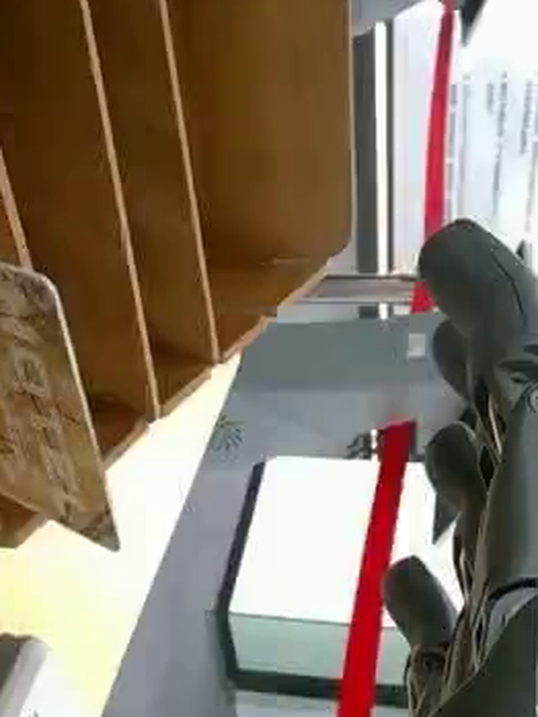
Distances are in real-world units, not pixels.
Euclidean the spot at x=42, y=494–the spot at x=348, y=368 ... 137.0 cm.
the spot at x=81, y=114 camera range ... 18.0 cm.
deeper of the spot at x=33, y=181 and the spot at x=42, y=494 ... The spot at x=33, y=181.
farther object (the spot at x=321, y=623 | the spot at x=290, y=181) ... The spot at x=321, y=623.
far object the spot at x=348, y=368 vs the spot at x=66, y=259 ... The spot at x=348, y=368.
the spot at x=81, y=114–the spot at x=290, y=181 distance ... 8.9 cm.
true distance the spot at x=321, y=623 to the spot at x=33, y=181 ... 351.5 cm.
